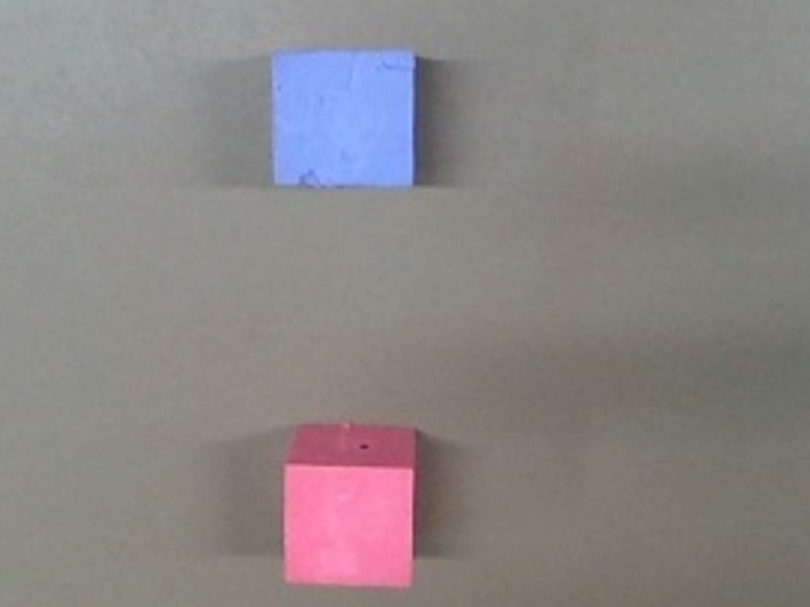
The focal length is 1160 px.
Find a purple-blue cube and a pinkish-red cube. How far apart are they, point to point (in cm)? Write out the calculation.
Purple-blue cube: pixel (342, 100), depth ≈ 50.5 cm
Pinkish-red cube: pixel (348, 473), depth ≈ 53.6 cm
Gap across the image ≈ 16.8 cm
Depth gap = 53.6 - 50.5 = 3.1 cm
Total distance = √(gap across the image² + depth gap²) = √(16.8² + 3.1²) = 17.1 cm
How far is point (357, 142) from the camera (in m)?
0.508
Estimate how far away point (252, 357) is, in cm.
58.7
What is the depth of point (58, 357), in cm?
59.0
